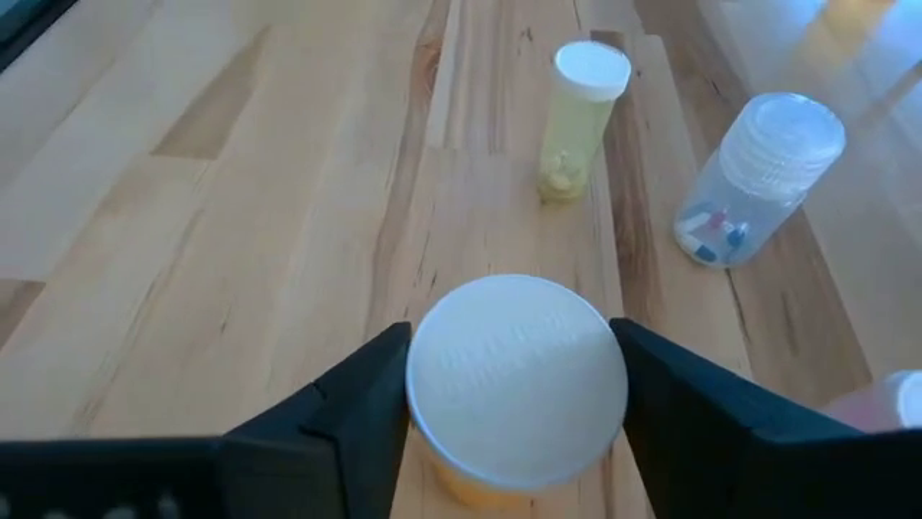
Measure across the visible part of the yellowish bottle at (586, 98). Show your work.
Real size ~ 6.5 cm
Opposite edges: (572, 197), (595, 42)
Size in pixels = sqrt((595 - 572)**2 + (197 - 42)**2) = 157 px
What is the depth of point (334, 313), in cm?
17.3
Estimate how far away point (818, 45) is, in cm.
28.4
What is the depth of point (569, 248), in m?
0.193
